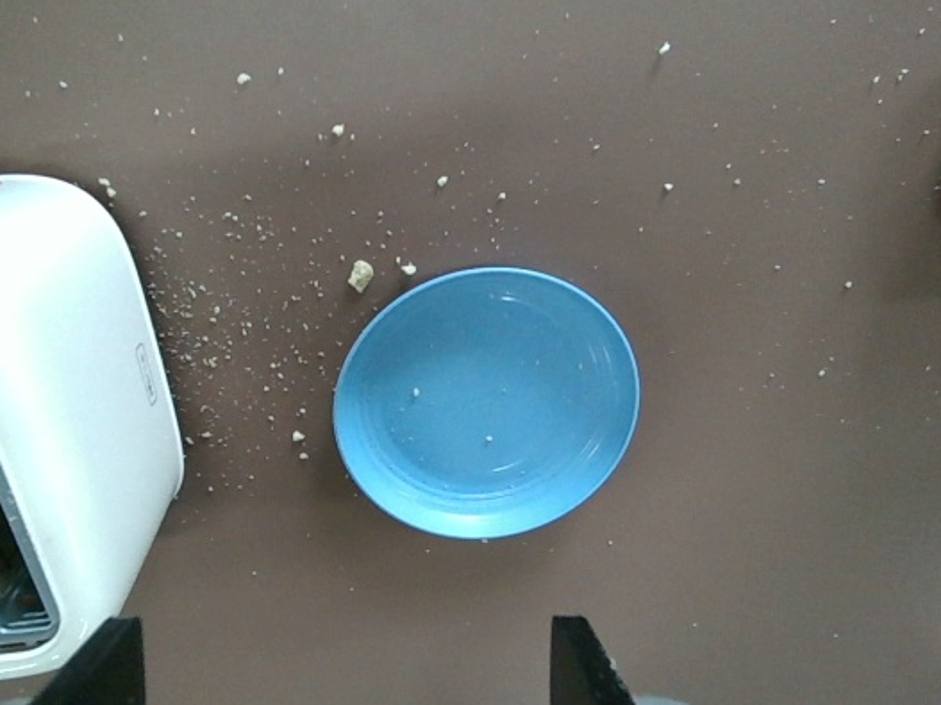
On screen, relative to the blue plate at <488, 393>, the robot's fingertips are lower.
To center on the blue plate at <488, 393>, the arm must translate right.
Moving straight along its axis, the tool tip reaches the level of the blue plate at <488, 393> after 11.8 inches.
